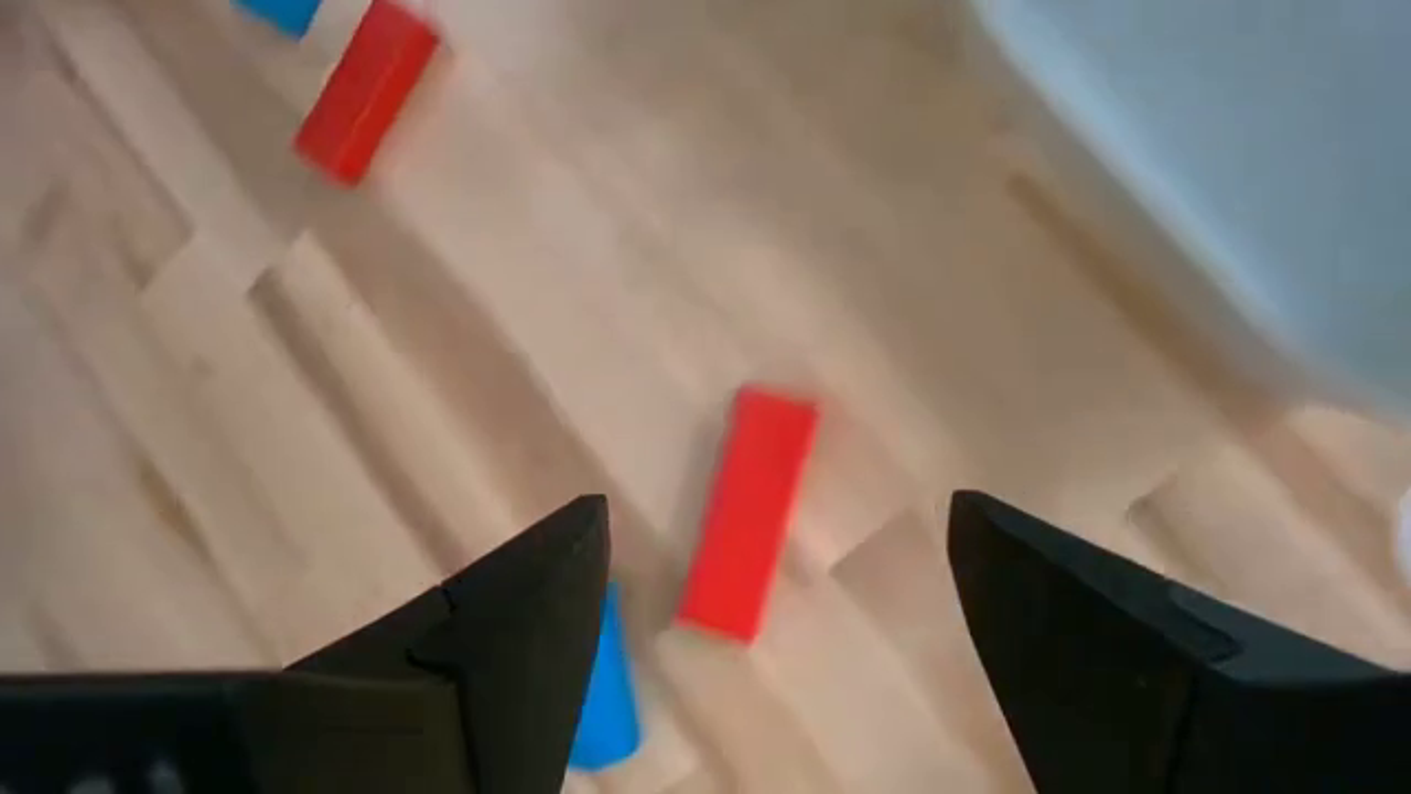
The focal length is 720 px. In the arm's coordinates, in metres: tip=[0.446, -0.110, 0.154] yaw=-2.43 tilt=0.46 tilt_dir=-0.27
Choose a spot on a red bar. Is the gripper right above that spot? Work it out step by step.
Red bar: at (777, 420)
Where the gripper would land: (865, 461)
Error right in the picture ≈ -0.030 m
Error up in the picture ≈ 0.015 m
Picture right, in the arm's axes = (cos(yaw), sin(yaw)) = (cos(-2.43), sin(-2.43)) = (-0.757, -0.653)
Picture up, in the arm's axes = (-sin(yaw), cos(yaw)) = (0.653, -0.757)
Move = error right × picture right + error up × picture up = -0.030 × (-0.757, -0.653) + 0.015 × (0.653, -0.757) = (0.033, 0.008) m
Target = tip + move = (0.446, -0.110) + (0.033, 0.008) = (0.479, -0.102) m
Distance to move = √(0.033² + 0.008²) = 0.034 m
Lined up (within 0.02 m)? 0.034 ≥ 0.02, so no
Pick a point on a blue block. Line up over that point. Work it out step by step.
Blue block: at (609, 731)
Where the gripper would land: (865, 461)
Error right in the picture ≈ -0.089 m
Error up in the picture ≈ -0.097 m
Picture right, in the arm's axes = (cos(yaw), sin(yaw)) = (cos(-2.43), sin(-2.43)) = (-0.757, -0.653)
Picture up, in the arm's axes = (-sin(yaw), cos(yaw)) = (0.653, -0.757)
Move = error right × picture right + error up × picture up = -0.089 × (-0.757, -0.653) + (-0.097) × (0.653, -0.757) = (0.004, 0.132) m
Target = tip + move = (0.446, -0.110) + (0.004, 0.132) = (0.450, 0.022) m
Distance to move = √(0.004² + 0.132²) = 0.132 m
Lined up to begin with (within 0.02 m)? 0.132 ≥ 0.02, so no
